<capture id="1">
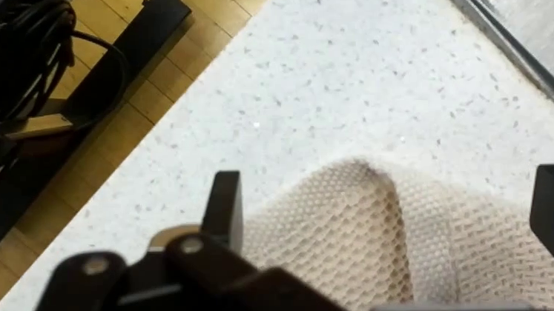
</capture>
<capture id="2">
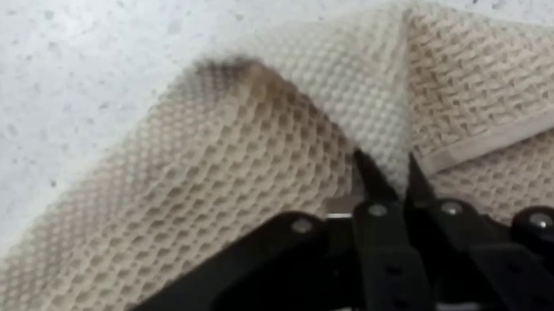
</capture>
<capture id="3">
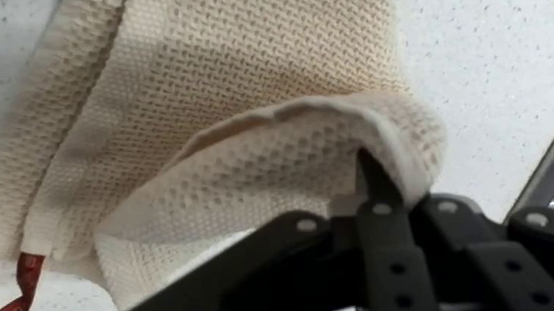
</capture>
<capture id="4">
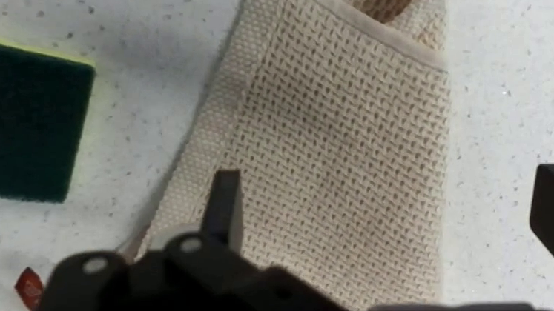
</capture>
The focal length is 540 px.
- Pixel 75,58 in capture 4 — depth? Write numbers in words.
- Twenty-four centimetres
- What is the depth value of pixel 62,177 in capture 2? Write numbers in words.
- Sixteen centimetres
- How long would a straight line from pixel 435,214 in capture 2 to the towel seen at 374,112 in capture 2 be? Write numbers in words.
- Four centimetres
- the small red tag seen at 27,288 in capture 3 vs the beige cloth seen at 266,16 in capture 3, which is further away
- The small red tag
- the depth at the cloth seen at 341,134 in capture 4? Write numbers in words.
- Twenty-seven centimetres
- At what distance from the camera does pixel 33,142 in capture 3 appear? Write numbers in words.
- Twenty-five centimetres
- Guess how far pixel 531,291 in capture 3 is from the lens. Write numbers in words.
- Nine centimetres
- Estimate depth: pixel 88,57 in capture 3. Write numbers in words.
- Twenty-three centimetres
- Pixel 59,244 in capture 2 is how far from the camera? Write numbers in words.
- Sixteen centimetres
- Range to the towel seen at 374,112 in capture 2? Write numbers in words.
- Fifteen centimetres
